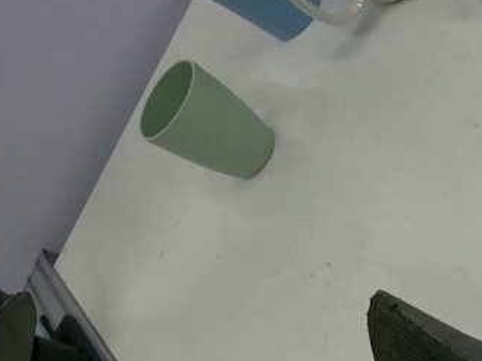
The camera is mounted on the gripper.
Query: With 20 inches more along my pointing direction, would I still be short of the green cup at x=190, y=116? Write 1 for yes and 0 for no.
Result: 0
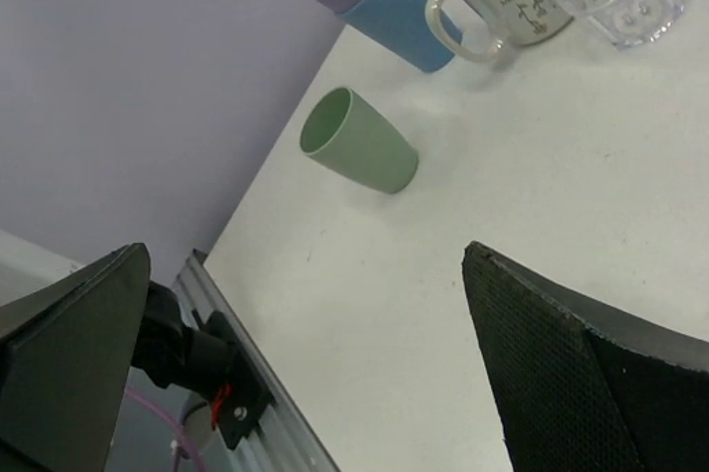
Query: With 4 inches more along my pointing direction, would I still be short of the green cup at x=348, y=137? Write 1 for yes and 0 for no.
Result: 1
